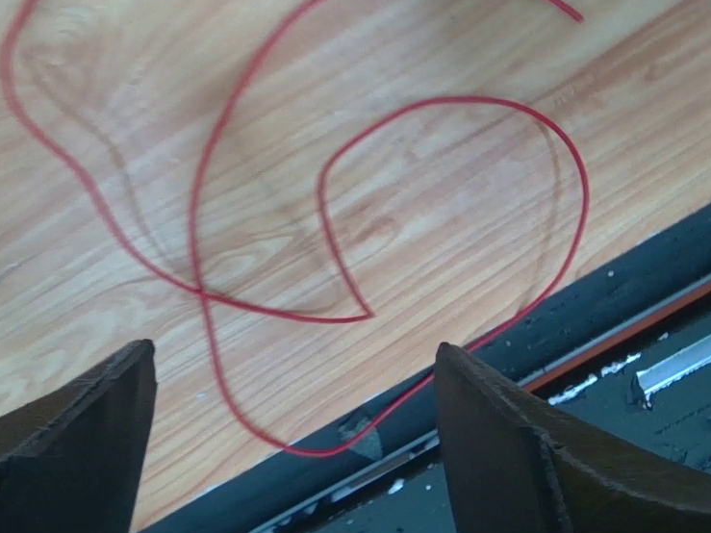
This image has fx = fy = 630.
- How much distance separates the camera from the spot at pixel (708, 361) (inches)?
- about 10.1 inches
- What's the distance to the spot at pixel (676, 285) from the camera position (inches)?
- about 10.3 inches
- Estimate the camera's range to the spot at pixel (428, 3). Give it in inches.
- about 8.0 inches
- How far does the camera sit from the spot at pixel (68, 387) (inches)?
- about 4.3 inches
